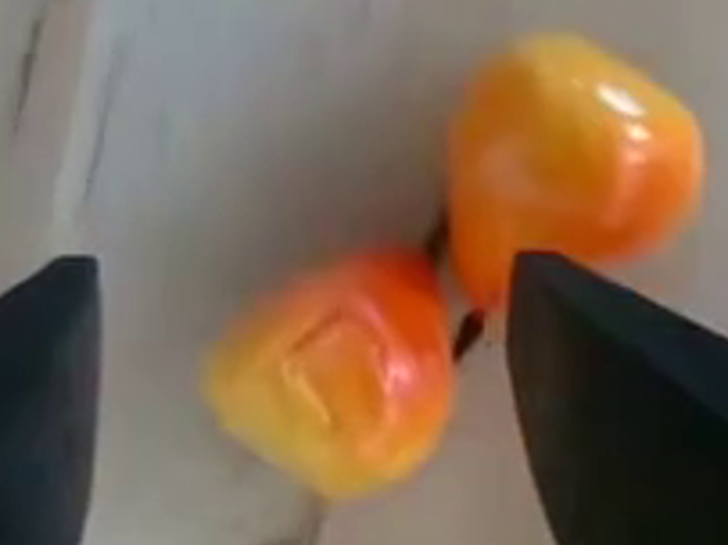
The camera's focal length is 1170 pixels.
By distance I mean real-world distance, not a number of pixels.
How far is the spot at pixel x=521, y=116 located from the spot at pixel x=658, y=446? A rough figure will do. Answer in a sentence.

Measured in 3D, the distance from the spot at pixel x=521, y=116 to the spot at pixel x=658, y=446 is 7 cm.

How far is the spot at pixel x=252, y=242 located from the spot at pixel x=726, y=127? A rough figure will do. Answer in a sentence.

Measured in 3D, the distance from the spot at pixel x=252, y=242 to the spot at pixel x=726, y=127 is 7 cm.

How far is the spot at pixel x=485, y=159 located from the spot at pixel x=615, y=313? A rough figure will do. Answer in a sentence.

Measured in 3D, the distance from the spot at pixel x=485, y=159 to the spot at pixel x=615, y=313 is 5 cm.

